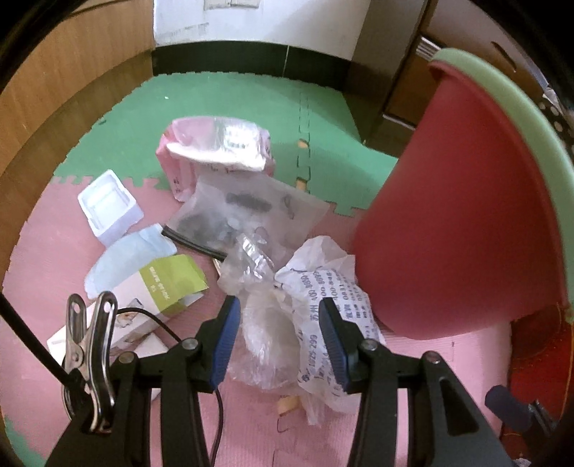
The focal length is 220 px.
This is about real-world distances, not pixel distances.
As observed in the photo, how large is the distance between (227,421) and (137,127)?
1.802 feet

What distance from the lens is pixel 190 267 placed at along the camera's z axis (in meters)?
0.216

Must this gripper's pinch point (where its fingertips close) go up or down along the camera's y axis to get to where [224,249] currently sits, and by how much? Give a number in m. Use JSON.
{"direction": "up", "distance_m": 0.031}

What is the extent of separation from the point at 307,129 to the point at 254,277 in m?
0.369

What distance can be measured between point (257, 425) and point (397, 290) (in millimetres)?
198

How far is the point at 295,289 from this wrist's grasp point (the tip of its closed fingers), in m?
0.025

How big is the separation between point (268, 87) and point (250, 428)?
0.729 meters

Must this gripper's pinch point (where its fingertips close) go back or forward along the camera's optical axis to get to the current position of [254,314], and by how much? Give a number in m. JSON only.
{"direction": "forward", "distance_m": 0.061}

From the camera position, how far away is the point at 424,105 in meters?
0.290

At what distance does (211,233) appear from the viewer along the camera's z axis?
23.2cm

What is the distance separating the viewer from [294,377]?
169 millimetres

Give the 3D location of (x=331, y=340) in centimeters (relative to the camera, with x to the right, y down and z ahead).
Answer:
(2.4, 4.2, 9.0)

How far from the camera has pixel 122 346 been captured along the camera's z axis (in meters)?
0.162

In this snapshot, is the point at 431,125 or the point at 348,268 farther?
the point at 348,268

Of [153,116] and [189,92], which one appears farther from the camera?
[189,92]

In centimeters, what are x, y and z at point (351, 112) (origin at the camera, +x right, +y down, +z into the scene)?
(20.3, -36.4, 50.0)

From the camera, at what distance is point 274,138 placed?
1.262ft

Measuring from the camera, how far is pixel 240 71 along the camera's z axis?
0.562 meters

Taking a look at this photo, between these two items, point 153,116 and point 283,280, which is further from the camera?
point 153,116

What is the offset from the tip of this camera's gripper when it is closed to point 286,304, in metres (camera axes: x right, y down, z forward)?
(0.007, 0.007, 0.023)

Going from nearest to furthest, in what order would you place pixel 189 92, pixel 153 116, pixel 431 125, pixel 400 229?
pixel 431 125 → pixel 400 229 → pixel 153 116 → pixel 189 92

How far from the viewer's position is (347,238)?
0.297 m

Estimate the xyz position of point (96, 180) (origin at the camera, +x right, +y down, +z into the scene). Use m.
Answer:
(-0.285, -0.103, 0.247)

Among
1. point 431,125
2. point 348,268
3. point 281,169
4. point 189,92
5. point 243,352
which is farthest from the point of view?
point 189,92

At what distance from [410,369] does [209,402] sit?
0.670 feet

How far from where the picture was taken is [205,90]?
0.468 meters

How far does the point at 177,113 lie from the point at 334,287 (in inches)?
19.30
